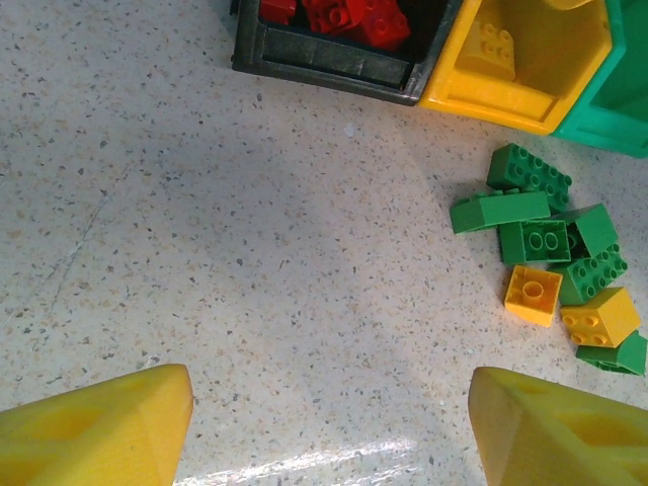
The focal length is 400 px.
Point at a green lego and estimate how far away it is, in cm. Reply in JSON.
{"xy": [518, 169], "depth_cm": 29.5}
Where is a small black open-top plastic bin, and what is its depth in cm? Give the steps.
Position in the image: (291, 53)
Opposite edges: (234, 52), (439, 52)
Span in pixels = 439 - 234 = 205 px
Real span ≈ 12.1 cm
Distance from the camera = focal length × real span / span in pixels = 400 × 12.1 / 205 = 23.6 cm
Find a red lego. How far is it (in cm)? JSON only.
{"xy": [275, 15], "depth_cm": 23.2}
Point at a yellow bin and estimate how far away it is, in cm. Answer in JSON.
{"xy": [518, 61], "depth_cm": 32.1}
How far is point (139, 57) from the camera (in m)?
0.226
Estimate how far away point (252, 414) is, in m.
0.217
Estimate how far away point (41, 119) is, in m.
0.202
